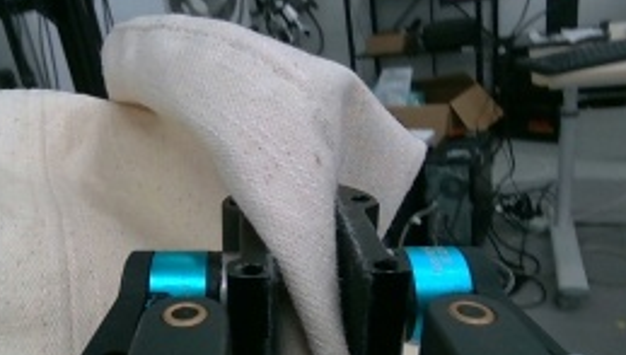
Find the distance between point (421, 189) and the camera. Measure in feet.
~5.6 ft
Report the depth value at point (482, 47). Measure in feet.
~9.5 ft
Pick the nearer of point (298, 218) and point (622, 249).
point (298, 218)
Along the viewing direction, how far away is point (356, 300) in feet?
~0.3 ft
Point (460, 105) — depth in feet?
~8.4 ft
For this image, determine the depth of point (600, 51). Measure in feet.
~4.2 ft
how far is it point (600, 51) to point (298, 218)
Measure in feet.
~4.5 ft
